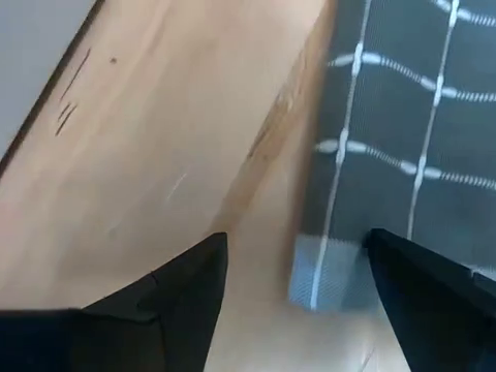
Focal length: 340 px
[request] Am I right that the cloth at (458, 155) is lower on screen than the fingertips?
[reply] no
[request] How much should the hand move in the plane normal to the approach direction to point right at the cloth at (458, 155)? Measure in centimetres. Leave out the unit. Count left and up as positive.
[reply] (-5.6, 2.6)
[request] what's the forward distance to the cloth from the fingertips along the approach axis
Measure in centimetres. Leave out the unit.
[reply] 1.9
